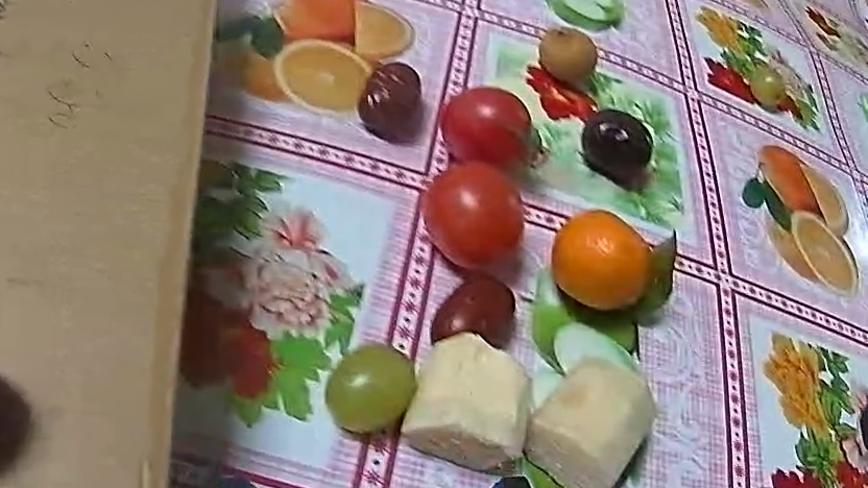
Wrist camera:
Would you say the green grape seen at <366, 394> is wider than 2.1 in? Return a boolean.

False

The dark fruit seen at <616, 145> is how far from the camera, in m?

Approx. 0.231 m

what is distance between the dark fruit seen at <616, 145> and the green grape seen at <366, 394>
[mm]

Approx. 146 mm

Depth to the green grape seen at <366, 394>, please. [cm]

Approx. 16.6 cm

